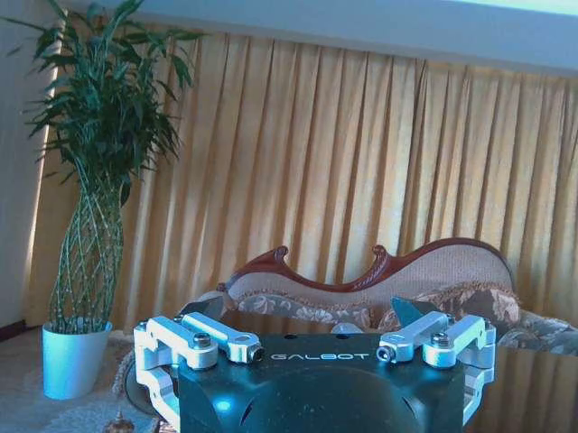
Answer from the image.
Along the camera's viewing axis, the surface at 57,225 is 254 cm out.
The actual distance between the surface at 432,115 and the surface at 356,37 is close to 80 cm.
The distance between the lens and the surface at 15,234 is 240 cm.
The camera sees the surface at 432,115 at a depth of 263 cm.
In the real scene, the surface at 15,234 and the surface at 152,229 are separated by 88 cm, point to point.
